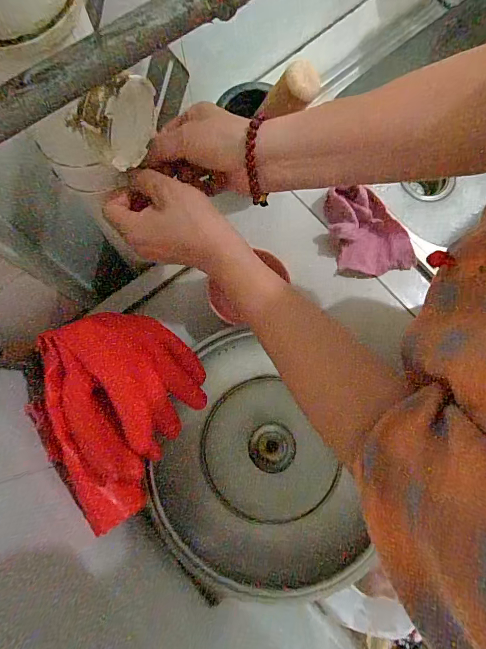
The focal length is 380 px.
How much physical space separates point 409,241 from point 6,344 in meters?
0.508

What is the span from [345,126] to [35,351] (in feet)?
1.193

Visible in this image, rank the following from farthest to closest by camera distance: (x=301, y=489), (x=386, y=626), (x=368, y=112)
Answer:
(x=301, y=489) → (x=386, y=626) → (x=368, y=112)

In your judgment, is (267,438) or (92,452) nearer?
(92,452)

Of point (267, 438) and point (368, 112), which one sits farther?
point (267, 438)

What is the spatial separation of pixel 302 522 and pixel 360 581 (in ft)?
0.253

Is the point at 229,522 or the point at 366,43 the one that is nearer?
the point at 229,522

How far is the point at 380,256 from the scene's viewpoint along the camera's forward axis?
1.737 feet

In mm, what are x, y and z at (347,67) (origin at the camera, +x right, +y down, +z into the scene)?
(167, -410, 608)

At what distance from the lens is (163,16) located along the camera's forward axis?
20.5 centimetres

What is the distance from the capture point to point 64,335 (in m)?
0.412

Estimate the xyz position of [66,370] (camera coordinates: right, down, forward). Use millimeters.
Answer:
(-188, 49, 406)

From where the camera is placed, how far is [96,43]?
0.650ft

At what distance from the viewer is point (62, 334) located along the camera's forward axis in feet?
1.351

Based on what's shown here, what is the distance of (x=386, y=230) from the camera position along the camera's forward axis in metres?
0.527

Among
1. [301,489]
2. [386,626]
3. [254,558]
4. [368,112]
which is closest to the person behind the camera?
[368,112]

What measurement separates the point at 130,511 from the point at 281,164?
35.4cm

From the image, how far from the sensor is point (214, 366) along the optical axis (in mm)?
452

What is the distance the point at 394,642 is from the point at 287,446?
199mm

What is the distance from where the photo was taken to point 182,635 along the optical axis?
31.0cm

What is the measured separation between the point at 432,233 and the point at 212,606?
2.390ft

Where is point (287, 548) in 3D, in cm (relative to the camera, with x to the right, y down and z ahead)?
(4.7, 24.0, 41.0)

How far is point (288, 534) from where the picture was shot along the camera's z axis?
0.420m
